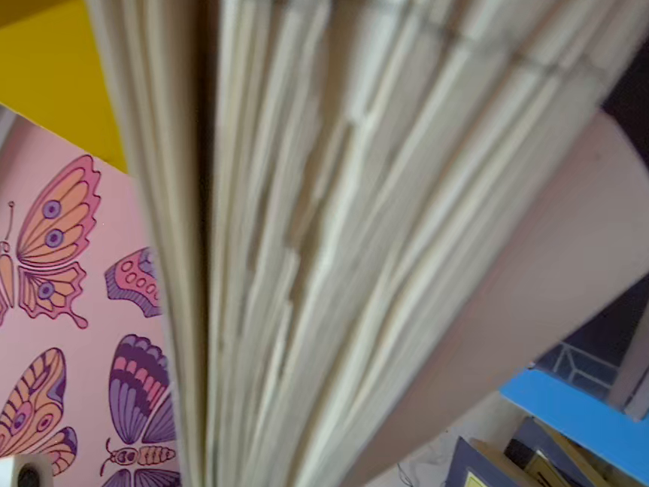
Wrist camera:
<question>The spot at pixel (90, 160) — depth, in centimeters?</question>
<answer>56.1cm.</answer>
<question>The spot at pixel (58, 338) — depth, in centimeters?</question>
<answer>58.0cm.</answer>
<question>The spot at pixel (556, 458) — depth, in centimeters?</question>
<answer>32.3cm.</answer>
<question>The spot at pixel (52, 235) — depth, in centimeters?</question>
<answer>55.6cm.</answer>
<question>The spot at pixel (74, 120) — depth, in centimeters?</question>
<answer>24.2cm.</answer>
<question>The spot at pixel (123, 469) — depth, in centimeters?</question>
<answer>65.6cm.</answer>
